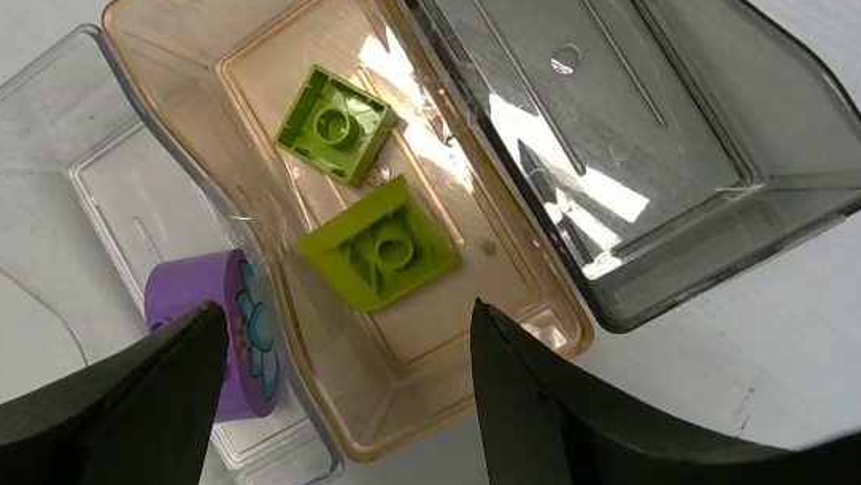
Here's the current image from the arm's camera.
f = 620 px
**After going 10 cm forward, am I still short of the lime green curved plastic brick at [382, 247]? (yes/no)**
no

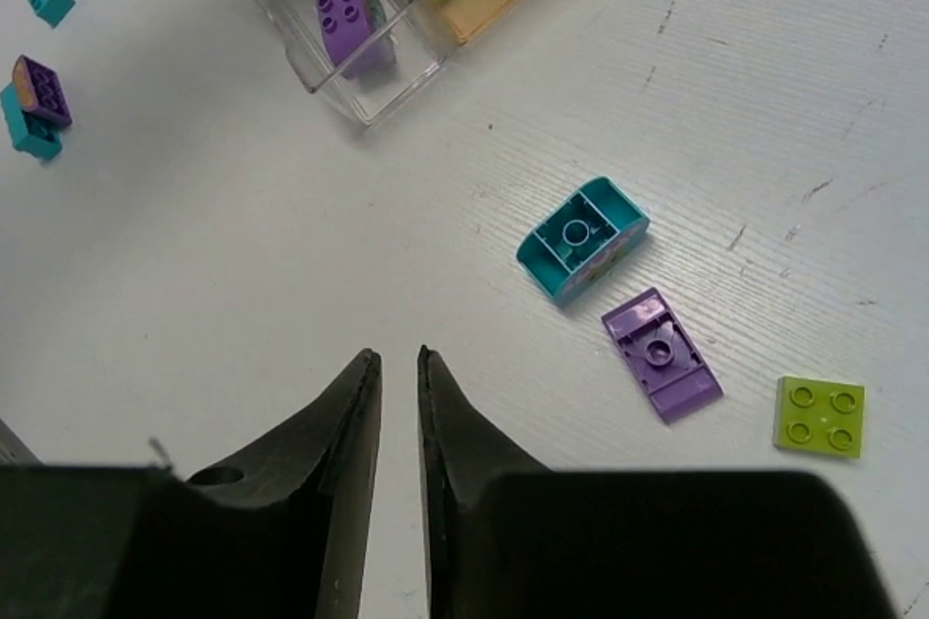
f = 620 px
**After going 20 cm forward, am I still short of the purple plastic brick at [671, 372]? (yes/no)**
no

